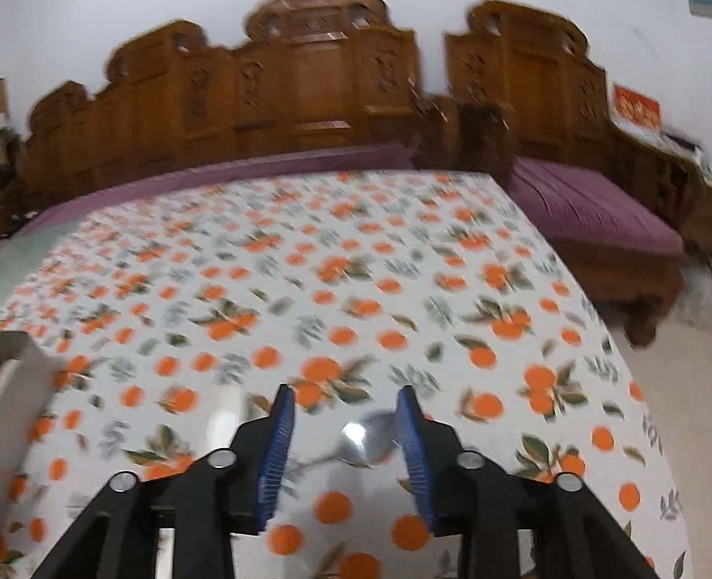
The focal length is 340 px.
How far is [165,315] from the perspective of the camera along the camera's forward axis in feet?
0.970

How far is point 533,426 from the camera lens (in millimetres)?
190

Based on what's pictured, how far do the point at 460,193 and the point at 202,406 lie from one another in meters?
0.459

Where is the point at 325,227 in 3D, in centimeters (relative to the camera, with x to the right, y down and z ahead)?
(-3.7, -7.8, 41.4)

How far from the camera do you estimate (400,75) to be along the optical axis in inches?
39.78

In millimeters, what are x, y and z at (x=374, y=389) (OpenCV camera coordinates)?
(13, 68, 224)

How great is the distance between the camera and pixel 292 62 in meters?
1.008

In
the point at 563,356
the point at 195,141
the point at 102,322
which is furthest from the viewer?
the point at 195,141

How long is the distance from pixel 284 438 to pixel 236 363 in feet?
0.562

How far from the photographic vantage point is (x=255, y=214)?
0.463m

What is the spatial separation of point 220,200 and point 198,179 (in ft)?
2.051

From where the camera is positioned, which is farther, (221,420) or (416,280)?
(416,280)

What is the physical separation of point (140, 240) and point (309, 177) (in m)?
0.305

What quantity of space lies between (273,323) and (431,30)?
123.5cm

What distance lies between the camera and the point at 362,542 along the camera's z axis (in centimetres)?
14.1

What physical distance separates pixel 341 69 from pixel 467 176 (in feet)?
2.530

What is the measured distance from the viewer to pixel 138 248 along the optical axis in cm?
41.7

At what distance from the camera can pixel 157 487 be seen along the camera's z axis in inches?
2.28

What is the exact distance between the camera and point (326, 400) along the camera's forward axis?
0.218 meters

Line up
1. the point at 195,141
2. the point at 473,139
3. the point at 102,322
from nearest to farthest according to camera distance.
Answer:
the point at 102,322 → the point at 473,139 → the point at 195,141

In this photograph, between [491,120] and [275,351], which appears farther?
[491,120]

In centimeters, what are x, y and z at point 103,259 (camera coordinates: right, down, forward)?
(-38.1, -5.3, 40.6)

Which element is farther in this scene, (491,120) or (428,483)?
(491,120)
